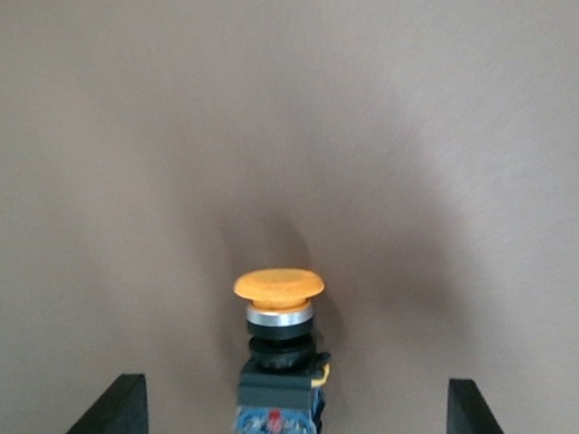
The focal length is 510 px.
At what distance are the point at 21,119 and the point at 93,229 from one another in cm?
6.5

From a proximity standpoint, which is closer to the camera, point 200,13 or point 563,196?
point 563,196

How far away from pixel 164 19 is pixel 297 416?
188 millimetres

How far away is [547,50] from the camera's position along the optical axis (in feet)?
0.685

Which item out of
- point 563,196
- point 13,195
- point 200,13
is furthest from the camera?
point 13,195

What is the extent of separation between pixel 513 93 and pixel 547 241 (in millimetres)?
66

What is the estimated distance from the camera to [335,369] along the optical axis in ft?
0.783

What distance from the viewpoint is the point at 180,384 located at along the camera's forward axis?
0.837ft

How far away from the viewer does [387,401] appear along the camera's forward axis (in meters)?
0.235

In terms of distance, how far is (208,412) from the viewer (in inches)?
9.98

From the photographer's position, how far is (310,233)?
0.776 ft

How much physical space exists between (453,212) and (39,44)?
21.4 cm

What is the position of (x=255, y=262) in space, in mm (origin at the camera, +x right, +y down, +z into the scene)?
(-16, 21, 243)

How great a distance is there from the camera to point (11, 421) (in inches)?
10.86

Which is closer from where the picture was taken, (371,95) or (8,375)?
(371,95)

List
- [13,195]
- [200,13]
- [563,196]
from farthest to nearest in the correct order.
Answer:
[13,195], [200,13], [563,196]

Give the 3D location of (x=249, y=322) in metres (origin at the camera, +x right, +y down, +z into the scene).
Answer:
(-0.016, 0.044, 0.216)

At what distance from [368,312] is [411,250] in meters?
0.035

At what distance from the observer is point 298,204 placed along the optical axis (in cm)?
23.7

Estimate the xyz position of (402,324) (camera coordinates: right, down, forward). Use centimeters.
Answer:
(5.1, 4.9, 23.1)

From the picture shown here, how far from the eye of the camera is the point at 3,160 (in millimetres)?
266

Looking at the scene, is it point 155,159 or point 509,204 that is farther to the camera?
point 155,159

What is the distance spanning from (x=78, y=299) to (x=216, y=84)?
0.126 meters
